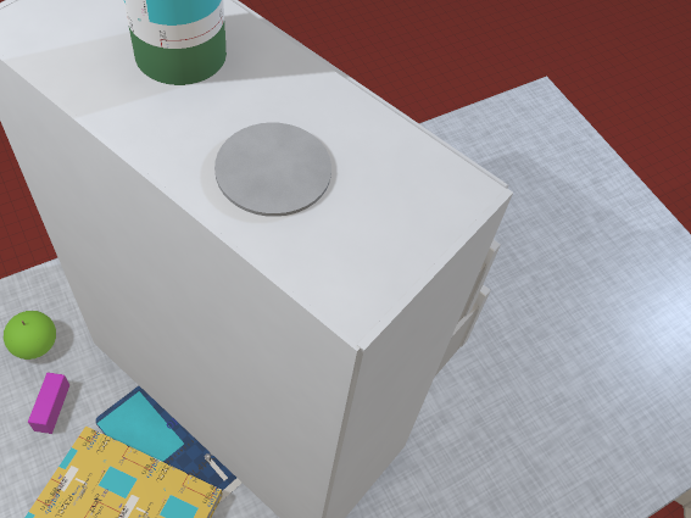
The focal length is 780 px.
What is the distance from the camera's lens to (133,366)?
1.07 meters

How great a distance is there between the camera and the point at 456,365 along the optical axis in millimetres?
1183

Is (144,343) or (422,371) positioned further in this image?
(144,343)

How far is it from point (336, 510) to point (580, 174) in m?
0.79

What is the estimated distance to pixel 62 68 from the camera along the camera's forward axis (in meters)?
0.63

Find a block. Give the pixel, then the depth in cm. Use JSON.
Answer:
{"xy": [49, 402], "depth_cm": 106.7}

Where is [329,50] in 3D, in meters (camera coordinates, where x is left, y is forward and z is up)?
(0.059, 2.856, 0.776)

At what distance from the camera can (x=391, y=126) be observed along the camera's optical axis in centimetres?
62.8

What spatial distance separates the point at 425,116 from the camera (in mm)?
2720

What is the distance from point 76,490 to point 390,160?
26.33 inches

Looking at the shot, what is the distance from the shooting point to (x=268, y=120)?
621 millimetres

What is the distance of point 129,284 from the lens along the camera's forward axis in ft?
2.65

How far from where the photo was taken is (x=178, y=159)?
0.59m

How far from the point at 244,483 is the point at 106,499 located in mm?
174

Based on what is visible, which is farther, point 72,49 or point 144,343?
point 144,343

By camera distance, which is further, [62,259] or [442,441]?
[442,441]

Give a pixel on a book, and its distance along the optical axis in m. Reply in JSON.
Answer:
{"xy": [123, 510], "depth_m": 1.009}

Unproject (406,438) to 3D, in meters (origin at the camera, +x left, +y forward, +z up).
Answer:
(-0.083, 1.062, -0.242)

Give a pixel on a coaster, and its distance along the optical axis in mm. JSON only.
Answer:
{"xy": [273, 170], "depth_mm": 590}

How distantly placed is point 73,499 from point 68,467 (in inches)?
1.66
